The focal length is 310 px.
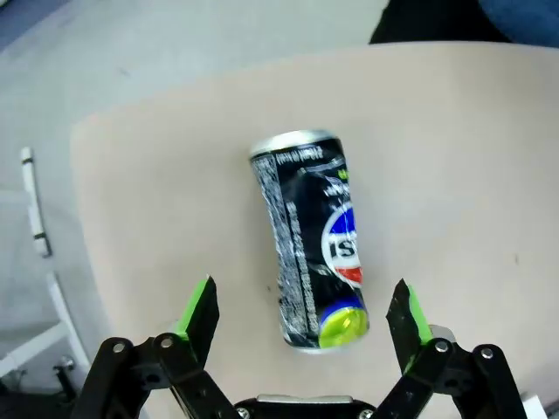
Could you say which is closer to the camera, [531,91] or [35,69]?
[531,91]

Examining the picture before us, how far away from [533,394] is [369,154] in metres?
0.273

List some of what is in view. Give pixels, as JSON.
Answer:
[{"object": "dark crushed can", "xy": [307, 240]}]

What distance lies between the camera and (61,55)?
2.973 feet

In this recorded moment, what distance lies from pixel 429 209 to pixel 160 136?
0.183 m

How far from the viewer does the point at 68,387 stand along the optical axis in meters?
1.023

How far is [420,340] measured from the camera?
100 mm

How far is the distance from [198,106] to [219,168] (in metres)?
0.044

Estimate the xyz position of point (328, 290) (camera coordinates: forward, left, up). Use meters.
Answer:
(0.156, -0.022, -0.033)

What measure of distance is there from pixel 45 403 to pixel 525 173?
1771 millimetres

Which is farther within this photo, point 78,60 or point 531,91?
point 78,60

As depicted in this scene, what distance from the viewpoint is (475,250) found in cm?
19.3

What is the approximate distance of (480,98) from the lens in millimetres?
187

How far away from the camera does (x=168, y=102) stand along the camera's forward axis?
18.9 cm

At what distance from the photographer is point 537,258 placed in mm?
193

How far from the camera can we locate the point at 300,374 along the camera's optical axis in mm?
199

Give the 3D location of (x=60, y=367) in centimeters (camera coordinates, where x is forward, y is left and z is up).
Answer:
(102.1, 97.8, -61.8)

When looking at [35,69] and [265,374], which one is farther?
[35,69]
